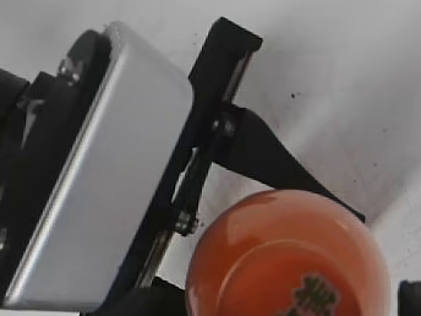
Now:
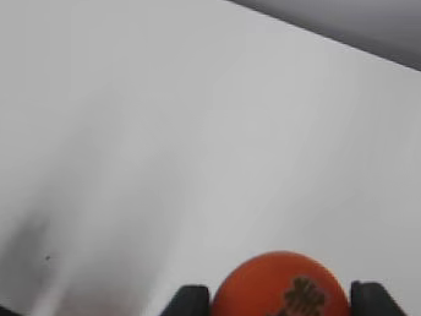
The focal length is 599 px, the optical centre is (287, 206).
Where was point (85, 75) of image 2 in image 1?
out of view
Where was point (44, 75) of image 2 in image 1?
out of view
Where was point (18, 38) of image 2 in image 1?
out of view
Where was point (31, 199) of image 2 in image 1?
[290, 8]
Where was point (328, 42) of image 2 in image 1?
out of view
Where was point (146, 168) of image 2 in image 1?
out of view
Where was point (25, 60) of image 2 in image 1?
out of view
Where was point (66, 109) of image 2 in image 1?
out of view
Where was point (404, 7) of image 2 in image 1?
out of view
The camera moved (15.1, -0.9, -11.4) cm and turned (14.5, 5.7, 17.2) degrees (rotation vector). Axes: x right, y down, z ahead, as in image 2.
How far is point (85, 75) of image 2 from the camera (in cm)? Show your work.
In image 1: out of view, so can't triangulate
Depth ≈ 51.6 cm
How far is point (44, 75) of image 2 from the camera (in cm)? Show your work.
In image 1: out of view, so can't triangulate
Depth ≈ 51.4 cm
